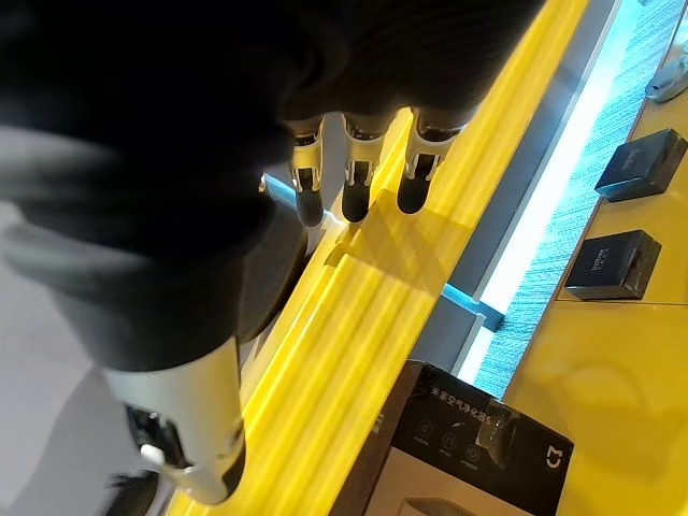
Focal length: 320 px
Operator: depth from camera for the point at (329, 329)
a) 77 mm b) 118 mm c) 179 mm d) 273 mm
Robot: c
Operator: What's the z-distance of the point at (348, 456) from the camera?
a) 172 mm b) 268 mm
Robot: a
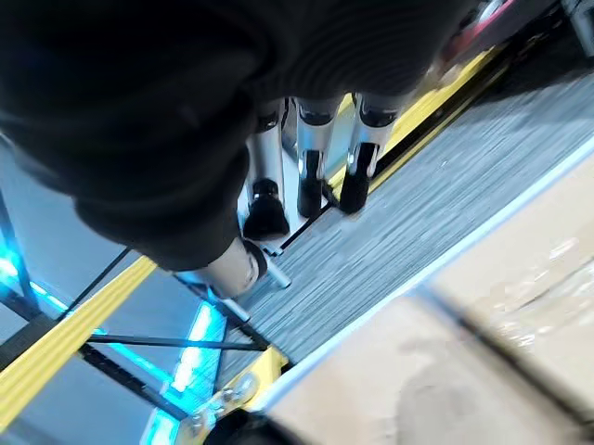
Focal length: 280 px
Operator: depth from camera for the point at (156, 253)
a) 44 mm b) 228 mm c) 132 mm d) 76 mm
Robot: d
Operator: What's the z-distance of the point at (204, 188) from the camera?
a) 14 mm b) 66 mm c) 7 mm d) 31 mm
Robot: b
